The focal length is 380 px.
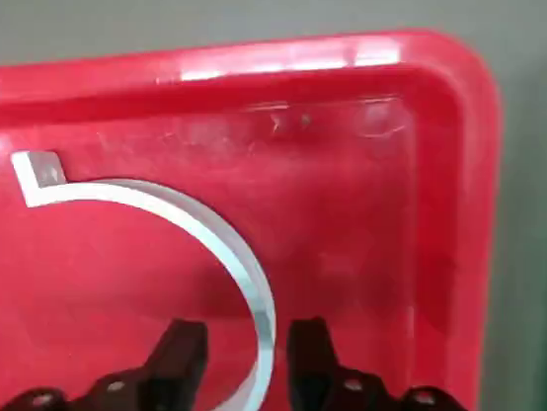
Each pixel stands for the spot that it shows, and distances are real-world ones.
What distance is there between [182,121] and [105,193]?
0.156ft

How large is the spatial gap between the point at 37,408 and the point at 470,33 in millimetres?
198

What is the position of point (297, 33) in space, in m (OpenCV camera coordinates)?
(0.010, -0.074, 0.166)

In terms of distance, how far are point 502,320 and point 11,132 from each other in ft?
0.870

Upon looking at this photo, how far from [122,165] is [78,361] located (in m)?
0.122

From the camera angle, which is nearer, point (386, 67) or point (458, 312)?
point (386, 67)

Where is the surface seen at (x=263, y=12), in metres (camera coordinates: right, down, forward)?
(-0.004, -0.083, 0.165)

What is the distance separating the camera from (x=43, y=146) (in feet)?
0.611

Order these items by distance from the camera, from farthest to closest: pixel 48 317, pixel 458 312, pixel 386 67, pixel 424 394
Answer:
1. pixel 48 317
2. pixel 458 312
3. pixel 386 67
4. pixel 424 394

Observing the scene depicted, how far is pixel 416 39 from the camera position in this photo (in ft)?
0.458

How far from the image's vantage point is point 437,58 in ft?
0.461

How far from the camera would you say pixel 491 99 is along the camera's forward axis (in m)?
0.141

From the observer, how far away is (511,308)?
0.194 m

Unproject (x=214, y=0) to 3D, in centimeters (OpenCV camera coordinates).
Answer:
(-2.5, -8.8, 16.5)

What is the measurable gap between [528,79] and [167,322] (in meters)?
0.211

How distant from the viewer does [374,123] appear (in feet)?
0.569

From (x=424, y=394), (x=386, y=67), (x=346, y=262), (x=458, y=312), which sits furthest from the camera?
(x=346, y=262)

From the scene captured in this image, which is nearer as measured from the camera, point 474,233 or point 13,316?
point 474,233

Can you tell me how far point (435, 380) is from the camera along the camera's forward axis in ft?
0.614

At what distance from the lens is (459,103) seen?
144 mm

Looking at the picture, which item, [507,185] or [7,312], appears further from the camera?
[7,312]

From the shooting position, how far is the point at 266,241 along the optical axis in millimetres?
192

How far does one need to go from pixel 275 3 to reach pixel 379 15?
0.044 metres
